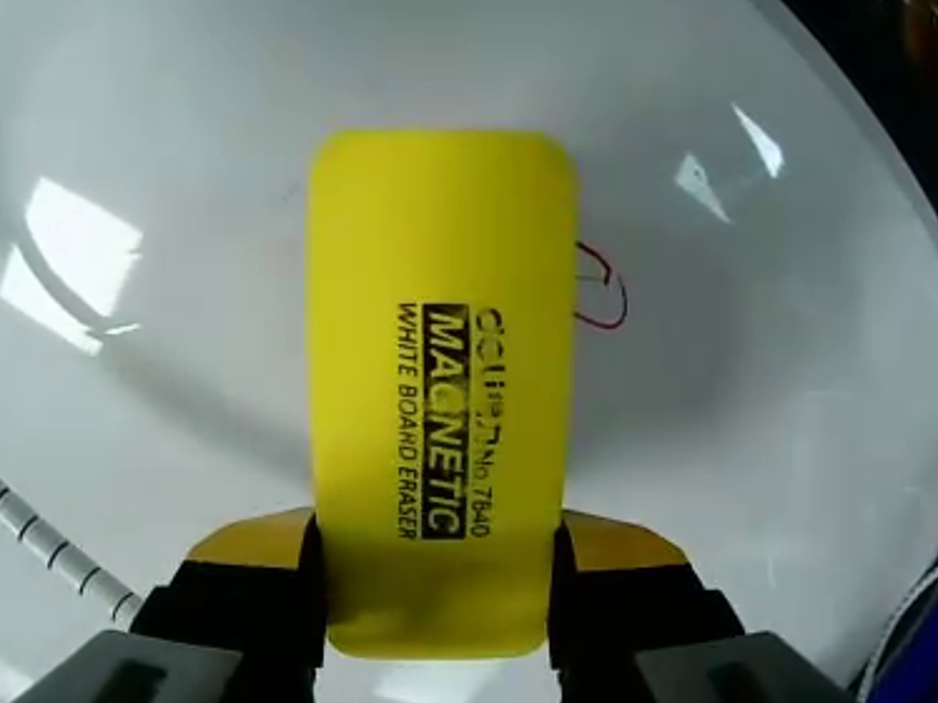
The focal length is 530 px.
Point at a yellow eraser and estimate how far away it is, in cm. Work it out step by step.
Pixel: (437, 227)
Edges: (312, 394), (568, 394)
Size in pixels = 568 - 312 = 256 px
True size ≈ 4.3 cm
Depth = focal length × true size / size in pixels = 530 × 4.3 / 256 = 8.9 cm
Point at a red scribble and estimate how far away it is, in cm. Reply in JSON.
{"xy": [593, 252], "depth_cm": 16.5}
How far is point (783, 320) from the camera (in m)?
0.184
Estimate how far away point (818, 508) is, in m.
0.207
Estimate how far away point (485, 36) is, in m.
0.152
